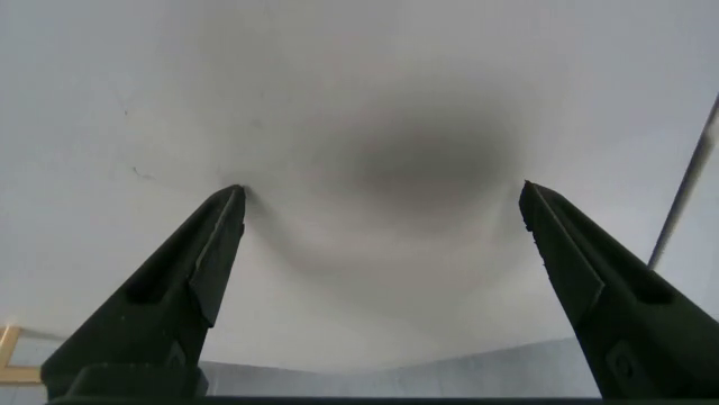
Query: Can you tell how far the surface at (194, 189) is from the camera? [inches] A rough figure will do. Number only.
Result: 6
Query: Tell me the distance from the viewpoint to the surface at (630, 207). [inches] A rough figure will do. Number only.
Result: 6
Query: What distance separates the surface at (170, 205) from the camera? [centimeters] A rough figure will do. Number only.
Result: 15
